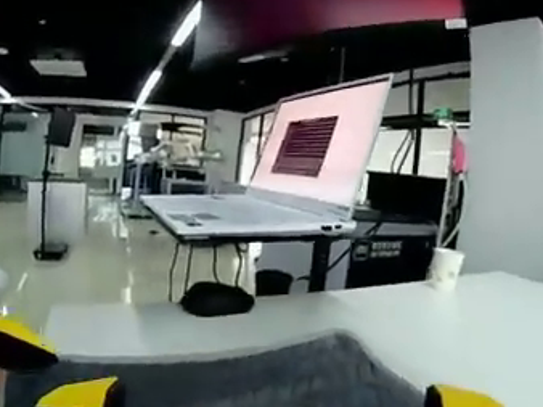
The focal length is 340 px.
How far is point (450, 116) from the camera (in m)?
2.995
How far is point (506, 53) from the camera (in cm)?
190.5
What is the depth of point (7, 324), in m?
0.145
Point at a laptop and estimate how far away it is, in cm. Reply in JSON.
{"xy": [306, 180], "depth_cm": 58.0}
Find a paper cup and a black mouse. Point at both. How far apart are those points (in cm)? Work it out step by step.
Paper cup: at (445, 266), depth ≈ 64.1 cm
Black mouse: at (209, 298), depth ≈ 43.7 cm
Difference across the image ≈ 45.3 cm
Depth difference = 64.1 - 43.7 = 20.4 cm
Total distance = sqrt(difference across the image^2 + depth difference^2) = sqrt(45.3^2 + 20.4^2) = 49.7 cm
